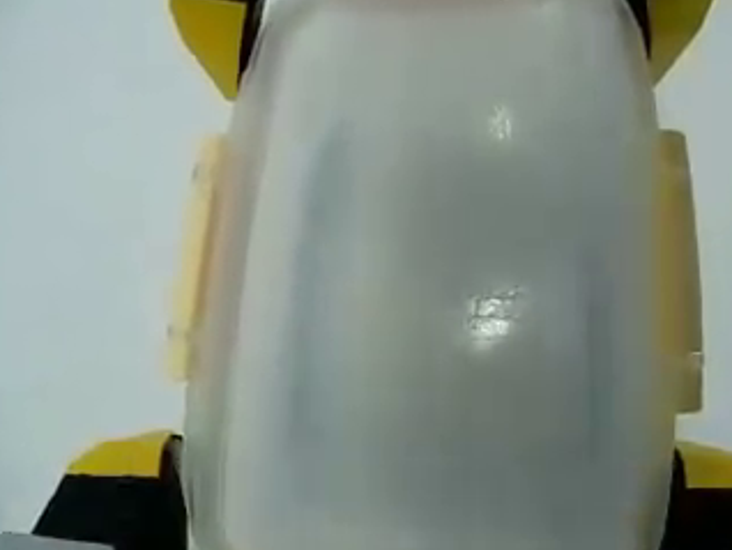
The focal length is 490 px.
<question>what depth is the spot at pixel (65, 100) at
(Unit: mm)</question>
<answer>The spot at pixel (65, 100) sits about 252 millimeters away.</answer>
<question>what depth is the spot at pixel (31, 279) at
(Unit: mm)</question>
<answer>The spot at pixel (31, 279) sits about 228 millimeters away.</answer>
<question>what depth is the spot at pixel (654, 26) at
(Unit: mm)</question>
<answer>The spot at pixel (654, 26) sits about 92 millimeters away.</answer>
